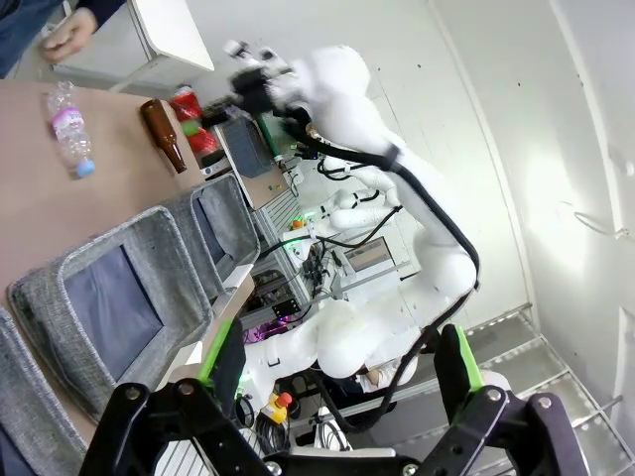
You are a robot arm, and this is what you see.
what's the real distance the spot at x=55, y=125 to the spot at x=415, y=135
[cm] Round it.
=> 306 cm
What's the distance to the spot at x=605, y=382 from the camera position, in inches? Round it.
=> 78 in
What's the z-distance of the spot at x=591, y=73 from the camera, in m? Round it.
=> 1.29 m
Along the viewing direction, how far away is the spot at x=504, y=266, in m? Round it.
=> 3.25 m
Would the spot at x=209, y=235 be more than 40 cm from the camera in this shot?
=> yes
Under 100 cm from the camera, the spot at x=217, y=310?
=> yes
